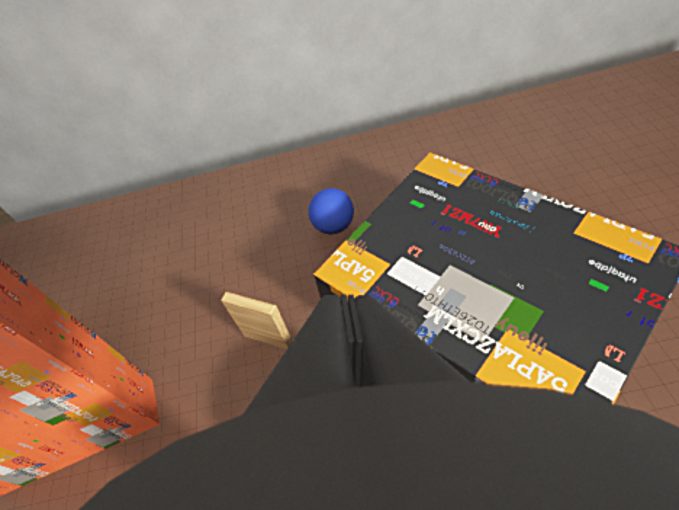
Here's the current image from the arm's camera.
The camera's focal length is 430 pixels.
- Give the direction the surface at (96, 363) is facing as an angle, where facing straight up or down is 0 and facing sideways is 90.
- about 90°
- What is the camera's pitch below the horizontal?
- about 52°
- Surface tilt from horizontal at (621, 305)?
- about 0°
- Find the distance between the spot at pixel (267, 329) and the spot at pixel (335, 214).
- about 12.2 centimeters
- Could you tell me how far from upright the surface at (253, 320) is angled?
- about 0°
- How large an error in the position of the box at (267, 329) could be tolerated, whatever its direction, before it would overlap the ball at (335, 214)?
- about 10.5 centimeters
